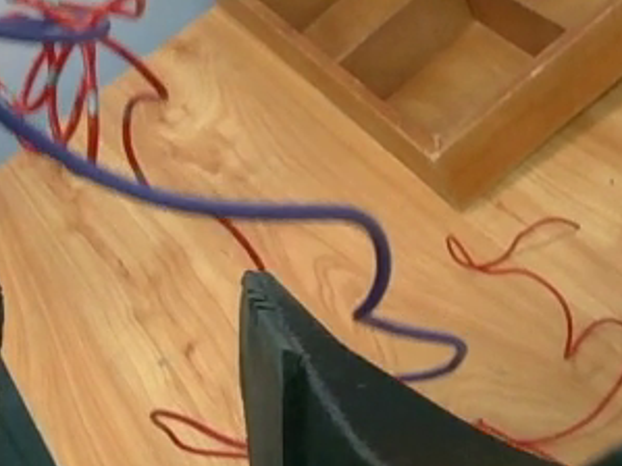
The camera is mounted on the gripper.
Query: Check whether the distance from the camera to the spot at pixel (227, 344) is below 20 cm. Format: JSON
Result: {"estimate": false}
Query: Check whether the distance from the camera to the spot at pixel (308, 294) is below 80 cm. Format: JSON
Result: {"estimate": true}
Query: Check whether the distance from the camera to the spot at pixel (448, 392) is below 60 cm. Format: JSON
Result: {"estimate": true}
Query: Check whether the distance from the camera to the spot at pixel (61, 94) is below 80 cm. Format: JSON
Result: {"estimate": true}
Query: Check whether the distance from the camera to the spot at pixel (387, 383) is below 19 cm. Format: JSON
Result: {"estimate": true}
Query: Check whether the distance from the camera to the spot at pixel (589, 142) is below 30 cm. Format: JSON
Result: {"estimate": false}
